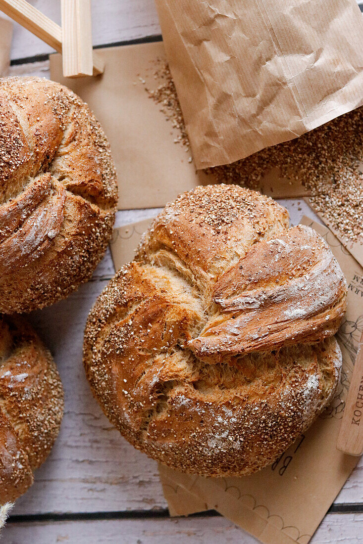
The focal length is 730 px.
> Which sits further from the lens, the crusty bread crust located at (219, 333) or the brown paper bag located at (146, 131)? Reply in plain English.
Comparing the crusty bread crust located at (219, 333) and the brown paper bag located at (146, 131), the more distant object is the brown paper bag.
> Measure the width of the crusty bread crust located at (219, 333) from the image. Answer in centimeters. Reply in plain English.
The physical width of the crusty bread crust located at (219, 333) comes out to 16.1 cm.
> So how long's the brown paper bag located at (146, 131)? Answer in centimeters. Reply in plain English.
End to end, the brown paper bag located at (146, 131) spans about 16.9 cm.
